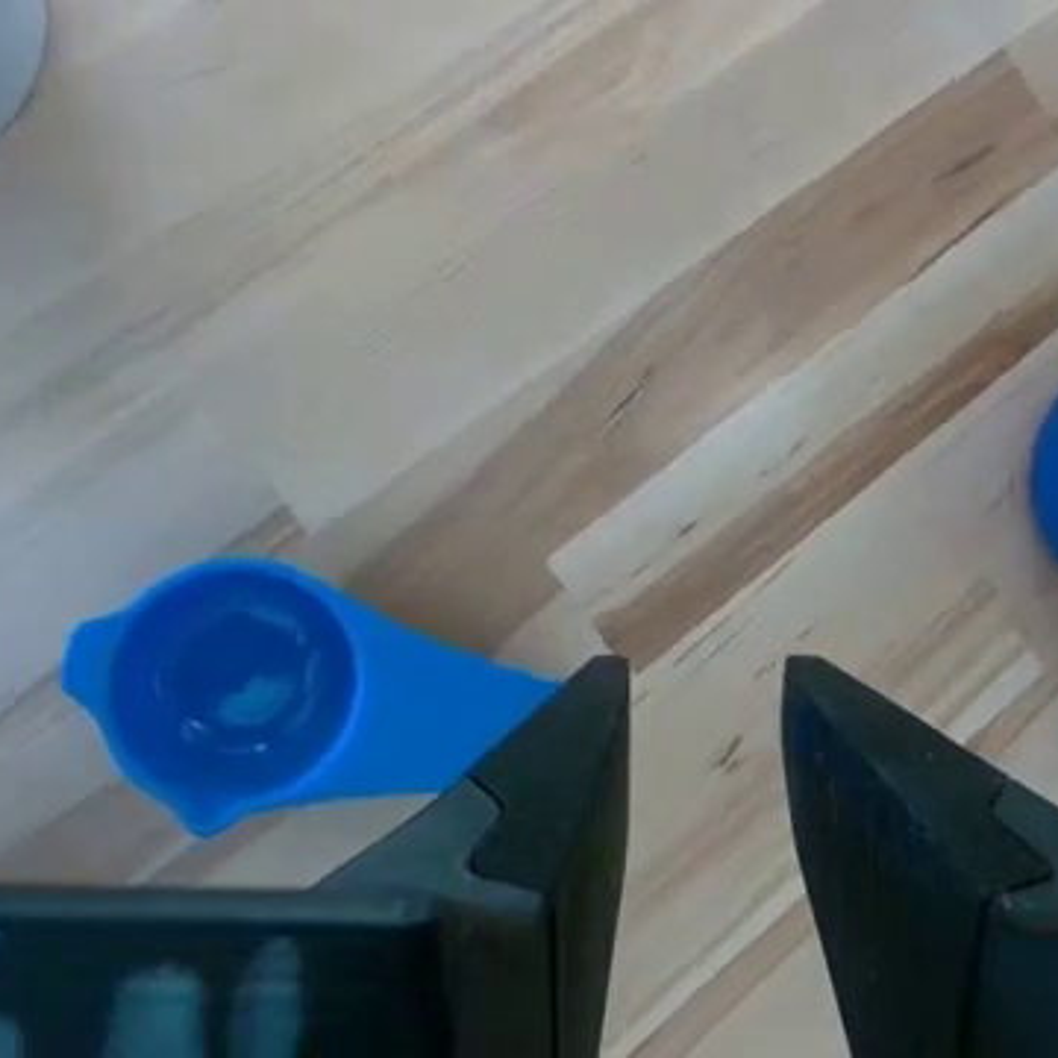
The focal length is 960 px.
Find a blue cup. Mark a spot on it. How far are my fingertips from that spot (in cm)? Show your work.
Where the fingertips would meet: pixel (720, 703), depth ≈ 11.0 cm
Blue cup: pixel (268, 700), depth ≈ 25.2 cm
Forward = object depth - fingertip depth = 25.2 - 11.0 = 14.2 cm
Right of the fingertips ≈ -10.6 cm
Down from the fingertips ≈ 2.4 cm
Distance = √(forward² + right² + down²) = √(14.2² + (-10.6)² + 2.4²) = 17.9 cm
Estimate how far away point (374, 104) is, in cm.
26.8
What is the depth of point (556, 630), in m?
0.279
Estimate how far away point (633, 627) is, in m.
0.285
